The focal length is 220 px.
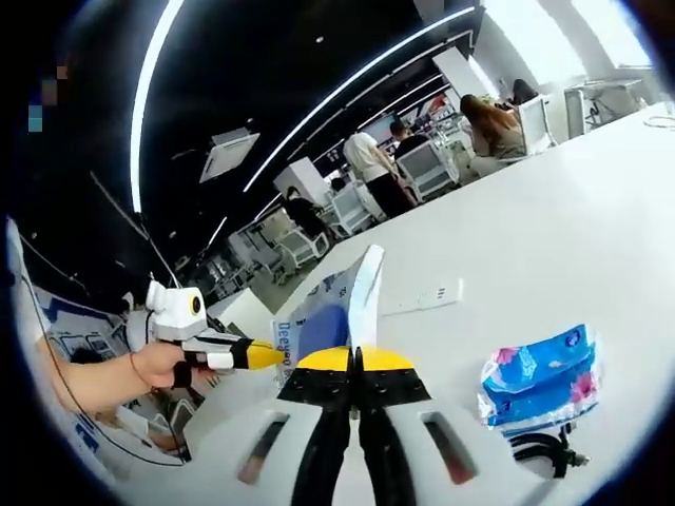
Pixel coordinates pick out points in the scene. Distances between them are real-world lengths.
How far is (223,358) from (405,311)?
32.9 centimetres

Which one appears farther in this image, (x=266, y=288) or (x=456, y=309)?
(x=266, y=288)

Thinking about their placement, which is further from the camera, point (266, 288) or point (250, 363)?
point (266, 288)

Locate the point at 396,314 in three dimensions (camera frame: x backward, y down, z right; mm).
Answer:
(-419, 137, 90)

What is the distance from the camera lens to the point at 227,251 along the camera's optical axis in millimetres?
5309

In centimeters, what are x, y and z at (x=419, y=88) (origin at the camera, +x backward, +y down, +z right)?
(-470.0, -423.8, 184.8)

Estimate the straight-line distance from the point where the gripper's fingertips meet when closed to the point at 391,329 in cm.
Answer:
28.8

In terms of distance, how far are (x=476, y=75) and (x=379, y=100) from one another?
268.8cm

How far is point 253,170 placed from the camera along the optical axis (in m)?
4.770

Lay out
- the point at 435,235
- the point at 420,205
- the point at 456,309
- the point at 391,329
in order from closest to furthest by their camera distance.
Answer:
the point at 456,309
the point at 391,329
the point at 435,235
the point at 420,205

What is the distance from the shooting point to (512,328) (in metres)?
0.223

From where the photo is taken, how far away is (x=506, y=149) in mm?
1198

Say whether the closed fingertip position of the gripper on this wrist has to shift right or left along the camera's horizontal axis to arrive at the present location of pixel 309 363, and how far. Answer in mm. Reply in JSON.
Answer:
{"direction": "left", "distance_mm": 29}

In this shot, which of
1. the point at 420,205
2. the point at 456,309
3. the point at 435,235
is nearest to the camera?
the point at 456,309

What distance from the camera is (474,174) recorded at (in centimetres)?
253.3

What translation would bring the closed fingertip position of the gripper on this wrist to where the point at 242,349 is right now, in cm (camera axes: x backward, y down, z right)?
(-9.8, 7.2, -14.3)

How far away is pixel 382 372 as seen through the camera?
7.8cm

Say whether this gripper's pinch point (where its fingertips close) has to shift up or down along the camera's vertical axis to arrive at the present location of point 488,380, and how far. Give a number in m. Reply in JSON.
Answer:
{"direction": "down", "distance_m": 0.082}

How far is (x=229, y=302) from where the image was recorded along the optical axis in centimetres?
203.6

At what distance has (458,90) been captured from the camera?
3.938 m

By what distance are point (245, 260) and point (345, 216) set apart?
362.0 centimetres

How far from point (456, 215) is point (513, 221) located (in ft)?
0.760

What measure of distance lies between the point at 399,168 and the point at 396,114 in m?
1.170

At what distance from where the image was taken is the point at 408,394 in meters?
0.063

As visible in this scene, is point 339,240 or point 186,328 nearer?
point 186,328

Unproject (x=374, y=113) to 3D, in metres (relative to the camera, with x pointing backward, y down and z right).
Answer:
(-5.011, -3.404, 0.627)

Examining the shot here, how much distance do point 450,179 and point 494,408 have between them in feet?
7.790
